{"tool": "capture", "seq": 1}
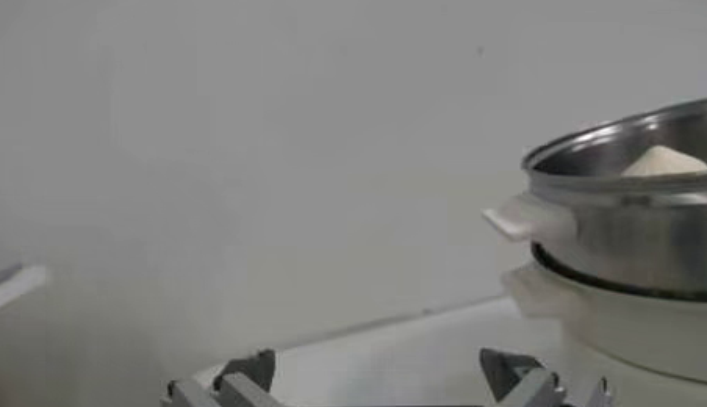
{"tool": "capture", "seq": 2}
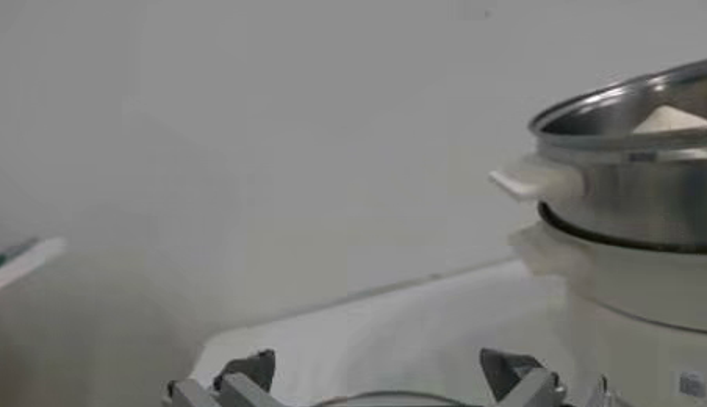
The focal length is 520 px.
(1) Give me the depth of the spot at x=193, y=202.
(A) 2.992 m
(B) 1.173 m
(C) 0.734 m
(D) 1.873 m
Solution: C
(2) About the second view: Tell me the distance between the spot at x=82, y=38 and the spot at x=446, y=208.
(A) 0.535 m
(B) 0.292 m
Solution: A
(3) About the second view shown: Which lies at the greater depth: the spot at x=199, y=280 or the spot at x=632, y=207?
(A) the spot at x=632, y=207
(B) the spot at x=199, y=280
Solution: B
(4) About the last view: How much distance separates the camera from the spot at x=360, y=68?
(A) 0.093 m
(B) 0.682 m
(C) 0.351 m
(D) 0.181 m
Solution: B
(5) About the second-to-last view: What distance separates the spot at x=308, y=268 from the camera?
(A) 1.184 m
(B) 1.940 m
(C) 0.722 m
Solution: C
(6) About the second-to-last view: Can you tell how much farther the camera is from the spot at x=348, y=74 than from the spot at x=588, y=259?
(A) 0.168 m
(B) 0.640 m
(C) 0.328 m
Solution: C
